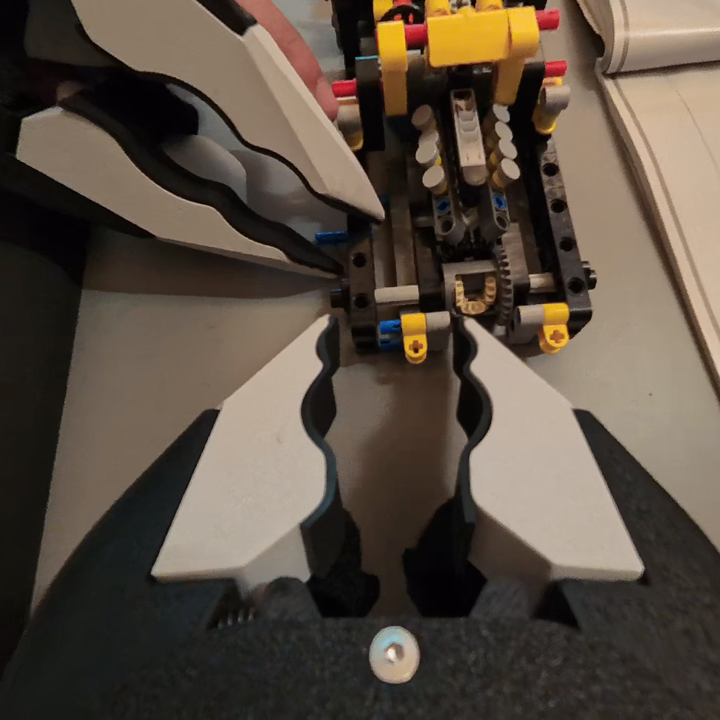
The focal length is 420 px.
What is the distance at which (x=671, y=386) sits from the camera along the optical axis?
14.5 cm

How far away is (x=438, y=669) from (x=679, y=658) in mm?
31

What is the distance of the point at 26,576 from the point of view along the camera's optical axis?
0.488ft

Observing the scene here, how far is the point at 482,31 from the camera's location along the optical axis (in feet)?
0.40

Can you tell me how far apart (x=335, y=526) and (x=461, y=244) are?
10.8cm

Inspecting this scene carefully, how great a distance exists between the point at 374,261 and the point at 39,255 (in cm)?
12.7

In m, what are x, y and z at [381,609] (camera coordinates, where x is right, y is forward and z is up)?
(0.008, 0.135, -0.080)

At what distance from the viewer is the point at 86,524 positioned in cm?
15.5

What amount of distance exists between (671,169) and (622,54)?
0.06 m

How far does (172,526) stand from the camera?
0.236 ft

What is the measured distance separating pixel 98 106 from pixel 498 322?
0.465 feet

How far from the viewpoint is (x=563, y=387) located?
151 mm

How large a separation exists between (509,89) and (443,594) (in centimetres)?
16.8

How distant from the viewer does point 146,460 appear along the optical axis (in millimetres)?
160

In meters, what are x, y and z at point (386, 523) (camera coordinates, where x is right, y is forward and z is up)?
(0.010, 0.143, -0.056)

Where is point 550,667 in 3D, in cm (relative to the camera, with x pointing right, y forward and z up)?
(2.2, 4.6, -3.5)

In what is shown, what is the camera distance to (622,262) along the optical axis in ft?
0.54

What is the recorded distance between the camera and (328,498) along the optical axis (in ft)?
0.24
